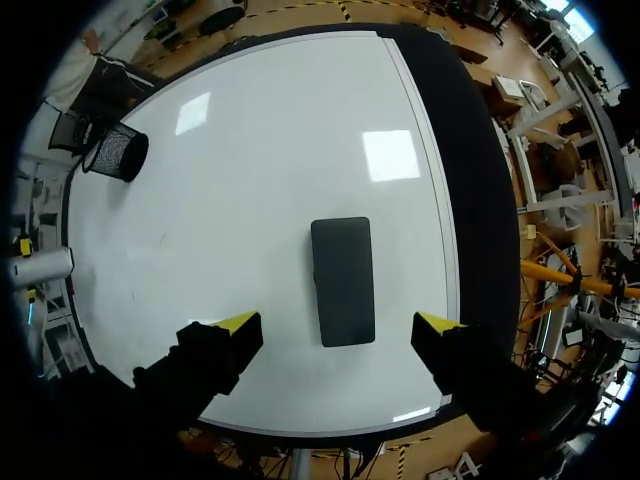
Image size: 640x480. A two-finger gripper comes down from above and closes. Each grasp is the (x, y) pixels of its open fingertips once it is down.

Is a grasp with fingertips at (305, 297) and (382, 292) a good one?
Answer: Yes

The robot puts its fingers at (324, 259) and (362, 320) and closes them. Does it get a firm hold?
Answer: No

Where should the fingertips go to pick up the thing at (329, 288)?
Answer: [[307, 281], [379, 275]]

